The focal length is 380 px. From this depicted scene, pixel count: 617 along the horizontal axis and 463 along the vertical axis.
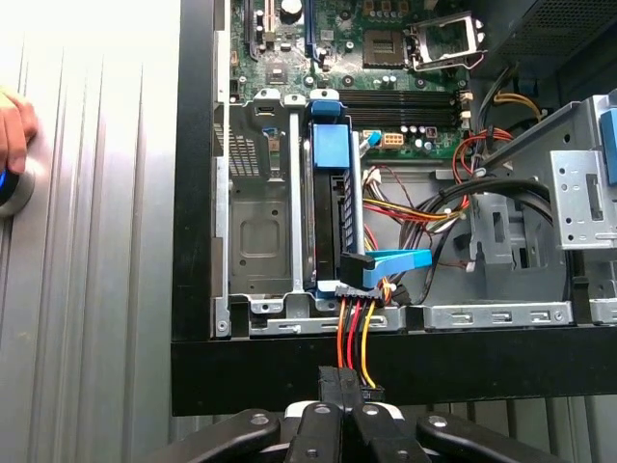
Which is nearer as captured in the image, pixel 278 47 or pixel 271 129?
pixel 271 129

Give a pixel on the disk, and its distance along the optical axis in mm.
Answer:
[333,216], 221 mm

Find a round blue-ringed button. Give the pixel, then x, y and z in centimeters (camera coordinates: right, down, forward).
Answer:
(13,195), at (-26.7, -3.7, 34.0)

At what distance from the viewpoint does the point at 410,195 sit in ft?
1.253

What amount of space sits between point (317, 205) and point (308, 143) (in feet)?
0.132

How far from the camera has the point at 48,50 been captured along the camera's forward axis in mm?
381

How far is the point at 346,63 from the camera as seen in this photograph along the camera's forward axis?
0.383 m

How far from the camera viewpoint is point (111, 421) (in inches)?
13.13

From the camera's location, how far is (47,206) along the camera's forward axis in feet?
1.174

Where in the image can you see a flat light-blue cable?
(400, 258)

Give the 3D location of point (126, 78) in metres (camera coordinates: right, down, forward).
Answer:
(-0.184, -0.159, 0.383)

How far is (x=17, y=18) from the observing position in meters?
0.384

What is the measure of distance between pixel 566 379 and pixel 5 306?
17.08 inches

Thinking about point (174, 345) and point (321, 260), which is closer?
point (174, 345)

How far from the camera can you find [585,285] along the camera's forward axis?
209mm

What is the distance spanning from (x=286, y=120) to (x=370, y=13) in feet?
0.739

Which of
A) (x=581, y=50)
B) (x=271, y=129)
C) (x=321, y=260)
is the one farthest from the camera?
(x=581, y=50)

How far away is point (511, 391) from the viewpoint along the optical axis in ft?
0.637

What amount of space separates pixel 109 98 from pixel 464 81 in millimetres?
360

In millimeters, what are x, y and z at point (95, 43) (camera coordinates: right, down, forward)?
(-218, -197, 386)

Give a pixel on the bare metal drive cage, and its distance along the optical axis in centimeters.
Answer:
[255,232], 36.5 centimeters
